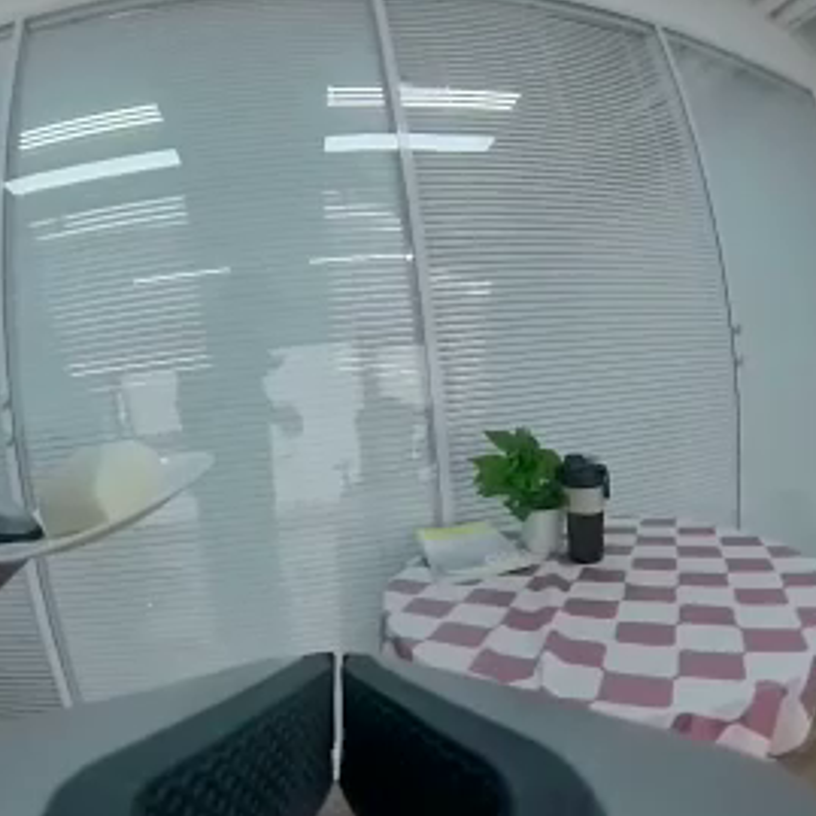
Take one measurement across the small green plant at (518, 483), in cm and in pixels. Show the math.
Actual span ~ 18.4 cm
Edges: (514, 432), (522, 520)
Apparent span = sqrt((522 - 514)**2 + (520 - 432)**2) = 88 px
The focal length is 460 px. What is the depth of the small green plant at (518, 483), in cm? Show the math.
Depth = focal length * actual span / apparent span = 460 * 18.4 / 88 = 96.2 cm
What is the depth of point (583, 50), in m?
1.189
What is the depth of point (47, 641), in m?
1.079
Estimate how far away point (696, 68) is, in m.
1.245
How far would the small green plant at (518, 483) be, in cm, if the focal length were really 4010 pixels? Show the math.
Depth = focal length * actual span / apparent span = 4010 * 18.4 / 88 = 838.5 cm
